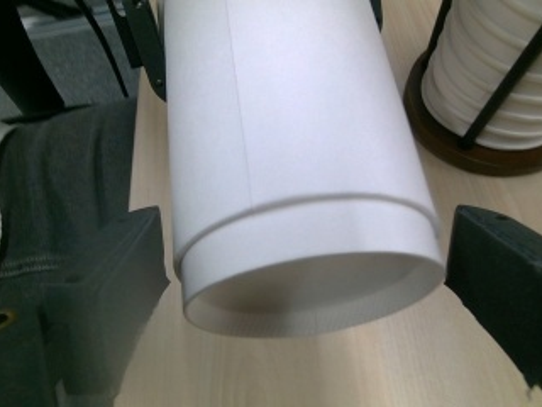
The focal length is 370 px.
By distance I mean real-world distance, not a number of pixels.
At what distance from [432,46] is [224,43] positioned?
0.18 m

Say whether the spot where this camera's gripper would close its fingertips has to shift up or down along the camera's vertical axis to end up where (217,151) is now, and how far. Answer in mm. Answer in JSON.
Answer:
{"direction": "up", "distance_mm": 20}

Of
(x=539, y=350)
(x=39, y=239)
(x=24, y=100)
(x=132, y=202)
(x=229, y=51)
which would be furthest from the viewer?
(x=24, y=100)

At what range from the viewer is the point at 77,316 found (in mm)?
60

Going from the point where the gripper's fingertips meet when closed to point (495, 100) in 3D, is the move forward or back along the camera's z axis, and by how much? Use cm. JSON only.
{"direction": "forward", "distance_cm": 6.1}

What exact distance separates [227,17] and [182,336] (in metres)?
0.16

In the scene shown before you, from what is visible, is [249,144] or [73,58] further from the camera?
[73,58]

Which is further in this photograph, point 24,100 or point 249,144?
point 24,100

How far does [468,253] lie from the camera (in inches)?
3.31

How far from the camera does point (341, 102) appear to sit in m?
0.09

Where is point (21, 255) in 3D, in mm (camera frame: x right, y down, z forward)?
(-196, 41, 286)

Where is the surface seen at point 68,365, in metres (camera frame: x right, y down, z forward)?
(-0.035, 0.028, 0.062)

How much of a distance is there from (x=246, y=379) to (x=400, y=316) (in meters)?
0.09

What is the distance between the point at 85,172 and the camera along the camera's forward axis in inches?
12.54

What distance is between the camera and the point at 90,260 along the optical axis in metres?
0.07

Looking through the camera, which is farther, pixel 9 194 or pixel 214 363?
pixel 9 194

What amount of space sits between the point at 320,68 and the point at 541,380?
0.08 metres

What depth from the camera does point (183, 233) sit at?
86mm

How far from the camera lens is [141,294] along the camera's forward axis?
0.254 feet

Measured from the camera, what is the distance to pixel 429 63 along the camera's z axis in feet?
0.73

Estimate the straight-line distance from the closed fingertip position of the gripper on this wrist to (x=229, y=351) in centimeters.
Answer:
11.3

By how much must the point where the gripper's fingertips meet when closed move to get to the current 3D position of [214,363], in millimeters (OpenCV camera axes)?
(-39, 76, 81)

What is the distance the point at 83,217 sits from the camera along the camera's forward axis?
12.05 inches

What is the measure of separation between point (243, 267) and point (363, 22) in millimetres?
74

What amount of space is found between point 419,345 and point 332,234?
0.476 feet

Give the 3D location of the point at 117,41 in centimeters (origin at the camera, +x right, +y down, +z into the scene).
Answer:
(-51.1, -53.9, 122.0)

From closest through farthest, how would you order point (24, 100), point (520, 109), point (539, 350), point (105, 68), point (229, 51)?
point (539, 350) → point (229, 51) → point (520, 109) → point (24, 100) → point (105, 68)
